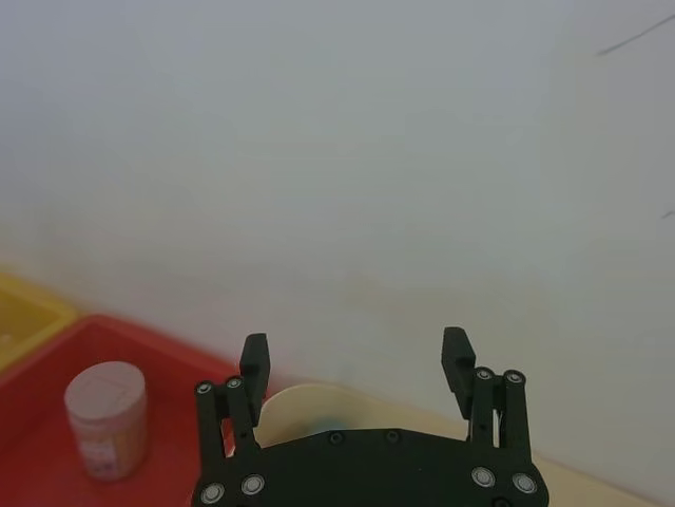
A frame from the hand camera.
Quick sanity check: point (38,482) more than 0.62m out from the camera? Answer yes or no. No.
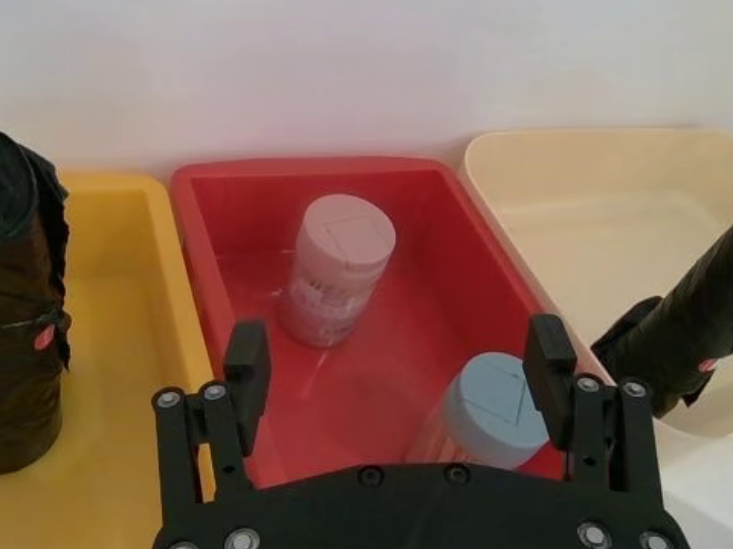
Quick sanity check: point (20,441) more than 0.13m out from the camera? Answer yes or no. Yes.
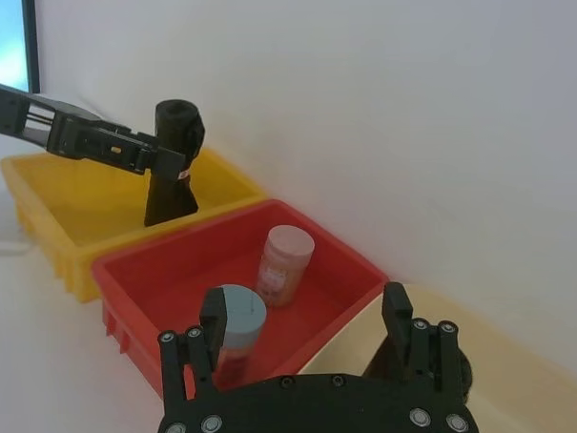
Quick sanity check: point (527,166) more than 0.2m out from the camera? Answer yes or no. Yes.
